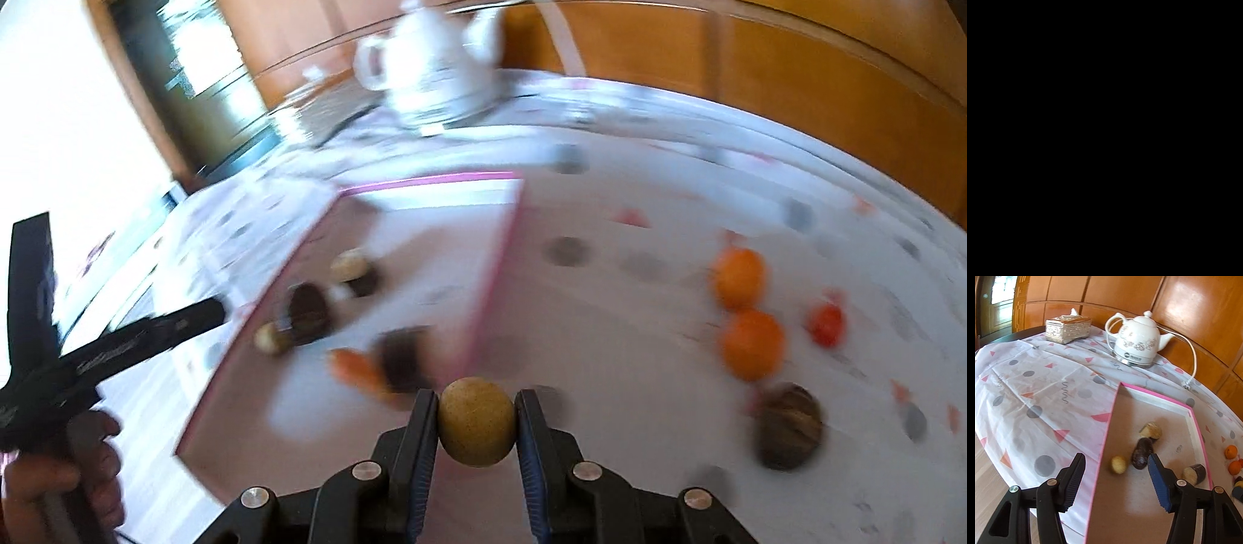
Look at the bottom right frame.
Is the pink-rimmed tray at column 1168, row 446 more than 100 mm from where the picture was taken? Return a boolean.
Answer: true
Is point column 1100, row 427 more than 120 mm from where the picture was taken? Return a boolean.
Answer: true
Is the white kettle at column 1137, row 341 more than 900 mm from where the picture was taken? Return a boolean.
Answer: false
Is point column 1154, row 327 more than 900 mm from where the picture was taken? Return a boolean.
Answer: false
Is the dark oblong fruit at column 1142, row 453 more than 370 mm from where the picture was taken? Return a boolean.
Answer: false
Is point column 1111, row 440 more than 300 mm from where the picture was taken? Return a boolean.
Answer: false
